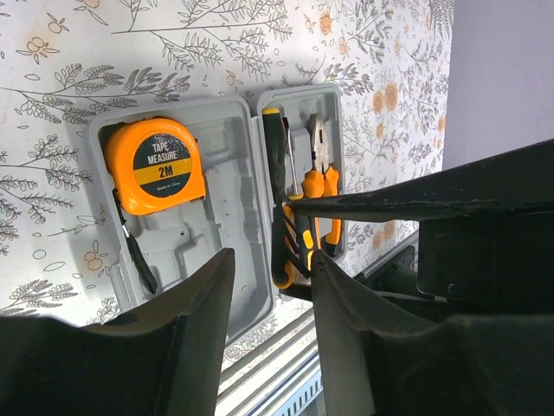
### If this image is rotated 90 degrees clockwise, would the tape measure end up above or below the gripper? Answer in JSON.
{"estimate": "above"}

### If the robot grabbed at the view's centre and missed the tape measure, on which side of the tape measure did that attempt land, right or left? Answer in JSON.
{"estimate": "right"}

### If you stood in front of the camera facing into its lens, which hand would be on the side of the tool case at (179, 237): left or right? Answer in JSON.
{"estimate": "right"}

